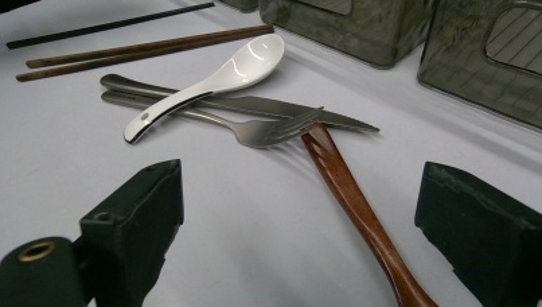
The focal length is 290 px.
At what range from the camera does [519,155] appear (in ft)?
0.50

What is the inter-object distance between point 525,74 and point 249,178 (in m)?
0.16

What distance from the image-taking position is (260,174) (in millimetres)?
169

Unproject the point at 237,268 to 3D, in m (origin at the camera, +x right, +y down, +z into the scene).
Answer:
(-0.015, 0.053, 0.134)

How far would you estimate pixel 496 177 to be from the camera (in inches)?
5.79

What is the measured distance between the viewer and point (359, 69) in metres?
0.22

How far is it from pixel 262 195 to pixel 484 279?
0.11m

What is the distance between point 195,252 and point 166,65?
7.32 inches

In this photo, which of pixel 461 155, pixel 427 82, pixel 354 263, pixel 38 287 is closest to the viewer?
pixel 38 287

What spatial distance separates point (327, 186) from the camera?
15.7 centimetres

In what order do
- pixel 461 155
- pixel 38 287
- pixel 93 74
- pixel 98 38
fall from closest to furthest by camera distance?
pixel 38 287 → pixel 461 155 → pixel 93 74 → pixel 98 38

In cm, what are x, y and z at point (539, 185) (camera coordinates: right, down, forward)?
(13.0, 1.5, 14.1)

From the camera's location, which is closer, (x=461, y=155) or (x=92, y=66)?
(x=461, y=155)

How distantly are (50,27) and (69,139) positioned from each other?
0.806ft

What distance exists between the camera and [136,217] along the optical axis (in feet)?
0.21

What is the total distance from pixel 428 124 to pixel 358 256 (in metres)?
0.10

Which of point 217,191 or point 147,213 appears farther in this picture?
point 217,191

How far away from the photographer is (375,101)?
0.20 meters

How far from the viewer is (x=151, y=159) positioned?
18.8cm

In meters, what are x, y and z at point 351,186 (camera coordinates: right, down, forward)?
(0.041, 0.017, 0.151)

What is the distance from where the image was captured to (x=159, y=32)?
31.1 centimetres

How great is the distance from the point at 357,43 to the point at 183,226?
176mm

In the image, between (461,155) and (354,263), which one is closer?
(354,263)
